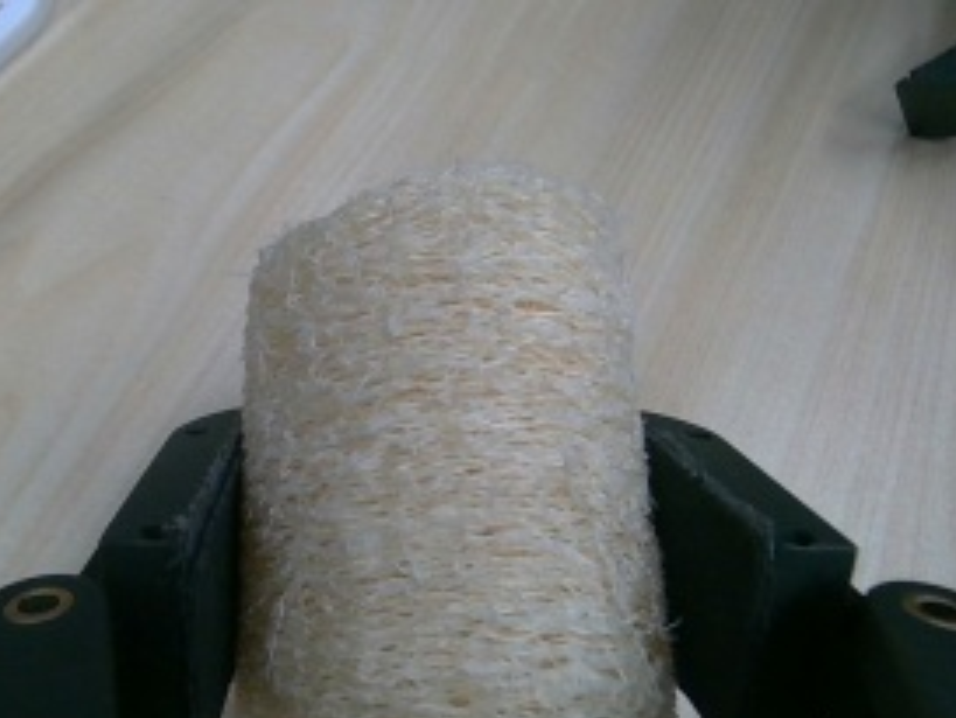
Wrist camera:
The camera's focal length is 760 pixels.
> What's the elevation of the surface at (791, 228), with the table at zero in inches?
0.0 inches
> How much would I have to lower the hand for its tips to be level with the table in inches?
0.9 inches
